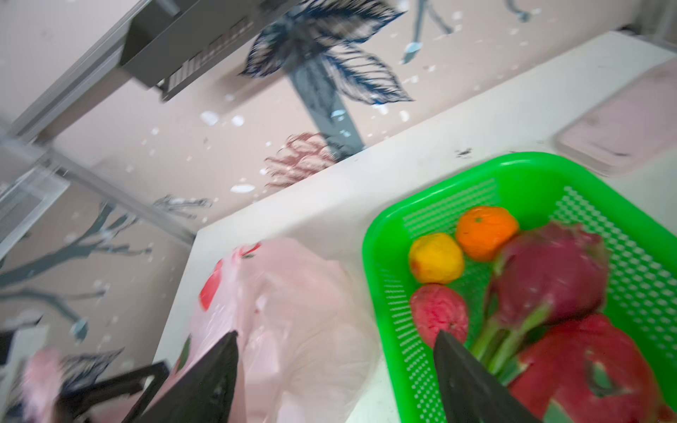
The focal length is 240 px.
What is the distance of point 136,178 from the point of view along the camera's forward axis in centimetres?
63.7

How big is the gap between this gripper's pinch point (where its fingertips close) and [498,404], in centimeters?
5.4

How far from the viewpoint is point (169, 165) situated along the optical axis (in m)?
0.621

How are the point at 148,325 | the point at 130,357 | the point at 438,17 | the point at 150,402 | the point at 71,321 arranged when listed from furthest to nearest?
the point at 148,325, the point at 130,357, the point at 71,321, the point at 438,17, the point at 150,402

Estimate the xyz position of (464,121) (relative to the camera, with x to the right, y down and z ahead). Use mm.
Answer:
(271, -171, 505)

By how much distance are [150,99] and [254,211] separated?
0.331 meters

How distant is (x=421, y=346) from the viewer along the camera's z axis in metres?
0.293

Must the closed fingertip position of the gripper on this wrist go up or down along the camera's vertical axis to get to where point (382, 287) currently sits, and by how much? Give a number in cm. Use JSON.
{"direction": "down", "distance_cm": 4.2}

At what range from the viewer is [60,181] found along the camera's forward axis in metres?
0.476

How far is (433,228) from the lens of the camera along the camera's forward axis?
14.10 inches

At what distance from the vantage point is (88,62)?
16.08 inches

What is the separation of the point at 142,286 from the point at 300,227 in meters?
0.472

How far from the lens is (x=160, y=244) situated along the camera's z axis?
0.722 metres

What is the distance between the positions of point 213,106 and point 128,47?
18.8cm

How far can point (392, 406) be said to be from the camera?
29.9cm

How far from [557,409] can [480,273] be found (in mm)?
160

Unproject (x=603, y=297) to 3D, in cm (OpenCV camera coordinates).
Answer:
(25.1, 7.9, 22.3)

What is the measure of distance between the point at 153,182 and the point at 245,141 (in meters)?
0.293

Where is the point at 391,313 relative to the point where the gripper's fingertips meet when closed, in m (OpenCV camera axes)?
(0.065, 0.066, 0.185)

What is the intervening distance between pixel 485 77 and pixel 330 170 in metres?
0.398

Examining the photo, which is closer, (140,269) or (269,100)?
(269,100)

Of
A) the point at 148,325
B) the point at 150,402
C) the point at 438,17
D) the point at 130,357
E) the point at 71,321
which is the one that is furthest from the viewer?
the point at 148,325

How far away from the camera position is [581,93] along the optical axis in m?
0.415

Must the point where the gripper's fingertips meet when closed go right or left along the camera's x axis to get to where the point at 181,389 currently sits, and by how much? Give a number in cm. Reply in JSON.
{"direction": "left", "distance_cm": 4.2}

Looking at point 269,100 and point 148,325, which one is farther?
point 148,325

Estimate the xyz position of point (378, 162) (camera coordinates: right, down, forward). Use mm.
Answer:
(97, -101, 561)

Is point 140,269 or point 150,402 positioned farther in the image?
point 140,269
